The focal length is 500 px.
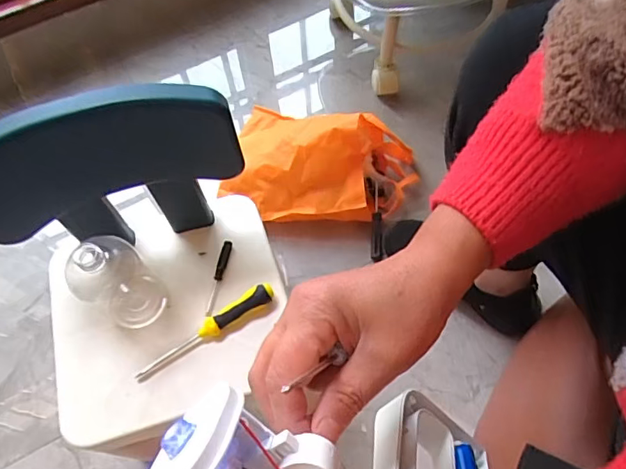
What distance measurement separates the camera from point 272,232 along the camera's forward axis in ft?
2.682

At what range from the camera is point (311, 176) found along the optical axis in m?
0.771

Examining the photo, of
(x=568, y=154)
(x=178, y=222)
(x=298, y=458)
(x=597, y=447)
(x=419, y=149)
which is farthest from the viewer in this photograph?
(x=419, y=149)

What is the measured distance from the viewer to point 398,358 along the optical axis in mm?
239

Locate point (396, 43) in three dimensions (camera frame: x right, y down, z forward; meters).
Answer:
(0.148, -0.337, 0.874)

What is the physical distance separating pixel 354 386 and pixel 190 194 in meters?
0.342

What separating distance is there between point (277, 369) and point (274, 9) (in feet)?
3.348

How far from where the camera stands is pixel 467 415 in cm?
71.5

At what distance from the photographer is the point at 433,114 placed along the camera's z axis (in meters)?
0.963

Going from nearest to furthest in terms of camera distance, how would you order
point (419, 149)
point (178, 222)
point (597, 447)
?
1. point (597, 447)
2. point (178, 222)
3. point (419, 149)

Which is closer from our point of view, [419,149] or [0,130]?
[0,130]

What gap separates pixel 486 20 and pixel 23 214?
0.829m

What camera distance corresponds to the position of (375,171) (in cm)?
82.4

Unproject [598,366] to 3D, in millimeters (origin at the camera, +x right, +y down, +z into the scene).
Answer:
(281, 130, 487)

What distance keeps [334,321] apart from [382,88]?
77.2 centimetres

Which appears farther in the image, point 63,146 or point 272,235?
point 272,235

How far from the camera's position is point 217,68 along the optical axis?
54.56 inches

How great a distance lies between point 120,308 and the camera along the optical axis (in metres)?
0.534

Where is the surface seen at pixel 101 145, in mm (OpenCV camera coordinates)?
(-185, -78, 435)

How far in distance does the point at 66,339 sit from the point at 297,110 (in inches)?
56.55

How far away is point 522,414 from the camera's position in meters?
0.524

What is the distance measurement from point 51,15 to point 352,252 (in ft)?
2.524

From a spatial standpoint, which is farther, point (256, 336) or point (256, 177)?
point (256, 177)
